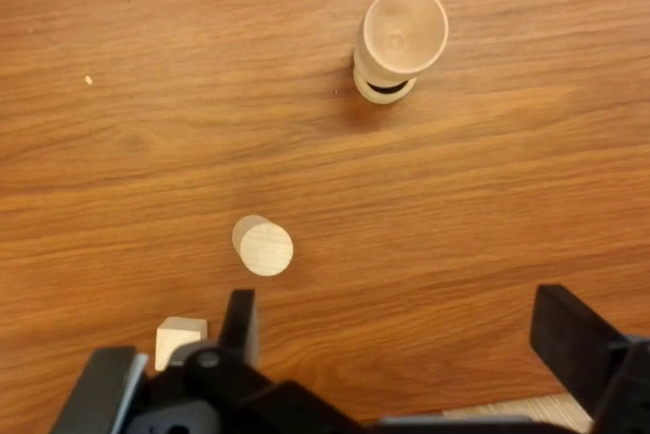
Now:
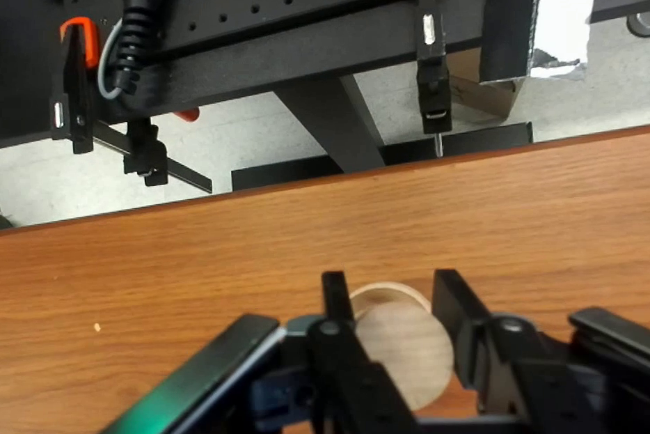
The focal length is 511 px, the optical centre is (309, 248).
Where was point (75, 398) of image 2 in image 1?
[72, 151]
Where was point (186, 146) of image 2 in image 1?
out of view
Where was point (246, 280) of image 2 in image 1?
[243, 27]
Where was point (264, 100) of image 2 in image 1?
out of view
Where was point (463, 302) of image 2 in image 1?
on the gripper
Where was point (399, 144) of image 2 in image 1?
out of view
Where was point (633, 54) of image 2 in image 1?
out of view
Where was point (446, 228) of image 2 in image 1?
out of view
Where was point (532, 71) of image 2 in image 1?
out of view
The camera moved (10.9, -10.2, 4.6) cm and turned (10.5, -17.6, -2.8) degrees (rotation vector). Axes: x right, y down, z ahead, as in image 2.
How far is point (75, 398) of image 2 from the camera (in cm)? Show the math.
Match in image 1: (72, 151)
Lens distortion: small
Corrected for the turn = (72, 151) rotated by (-10.5, 17.6, 2.8) degrees = (249, 244)
Parallax in x = 249 - 75 = 174 px
Pixels from centre = 249 - 309 = -60 px
Depth = (focal length × move right - pixels from centre × move ahead) / parallax = (511 × 10.9 - (-60) × 4.6) / 174 = (5569.9 - (-276)) / 174 = 5845.9 / 174 = 33.6 cm
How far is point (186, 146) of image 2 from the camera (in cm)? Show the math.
Match in image 1: out of view, so can't triangulate
Estimated depth ≈ 119.1 cm
